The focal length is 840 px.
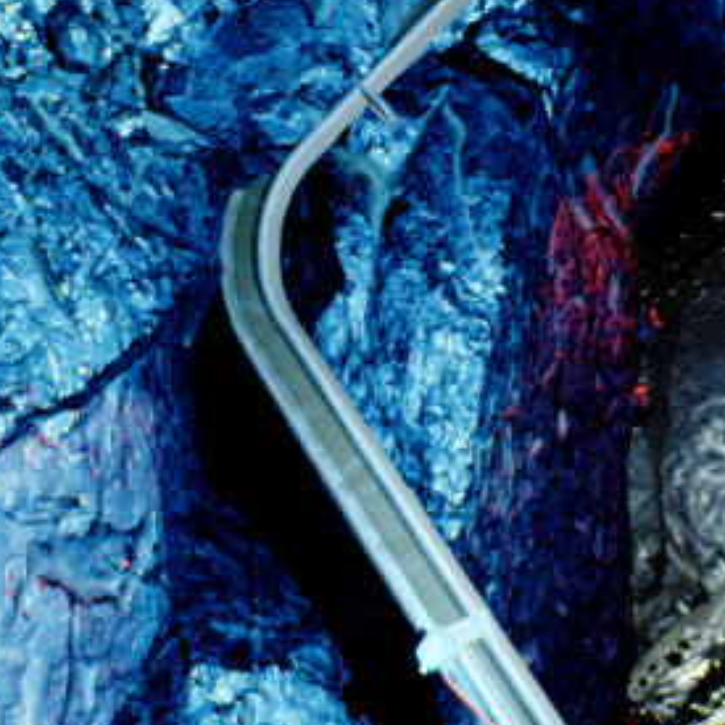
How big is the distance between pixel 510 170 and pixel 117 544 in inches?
77.1

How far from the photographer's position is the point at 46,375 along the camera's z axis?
2506 millimetres

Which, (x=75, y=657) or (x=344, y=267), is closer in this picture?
(x=75, y=657)

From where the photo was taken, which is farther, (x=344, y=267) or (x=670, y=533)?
(x=670, y=533)

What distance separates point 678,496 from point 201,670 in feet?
56.8

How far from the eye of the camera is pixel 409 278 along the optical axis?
10.4 ft

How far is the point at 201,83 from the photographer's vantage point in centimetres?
275

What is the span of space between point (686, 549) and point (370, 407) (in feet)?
54.9

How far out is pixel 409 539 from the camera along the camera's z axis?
112 inches

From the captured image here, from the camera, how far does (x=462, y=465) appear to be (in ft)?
10.3

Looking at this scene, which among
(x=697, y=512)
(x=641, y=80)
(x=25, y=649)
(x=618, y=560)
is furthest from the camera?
(x=697, y=512)

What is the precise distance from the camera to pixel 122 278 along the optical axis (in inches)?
105

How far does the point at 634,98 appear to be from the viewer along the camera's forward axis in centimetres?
387

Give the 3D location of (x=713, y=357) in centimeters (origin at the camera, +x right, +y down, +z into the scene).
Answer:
(782, -20, 1865)

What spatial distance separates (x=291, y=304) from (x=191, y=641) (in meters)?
1.25

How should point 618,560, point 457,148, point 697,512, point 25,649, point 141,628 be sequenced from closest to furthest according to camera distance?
point 25,649
point 141,628
point 457,148
point 618,560
point 697,512

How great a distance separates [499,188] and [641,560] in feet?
54.6

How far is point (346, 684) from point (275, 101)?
2.06 metres

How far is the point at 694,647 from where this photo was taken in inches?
528

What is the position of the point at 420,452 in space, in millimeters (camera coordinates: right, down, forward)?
(221, 312, 3166)

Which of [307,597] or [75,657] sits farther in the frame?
[307,597]

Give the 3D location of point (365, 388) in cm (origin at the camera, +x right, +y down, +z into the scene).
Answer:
(2, 8, 320)

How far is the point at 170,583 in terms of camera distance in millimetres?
2908
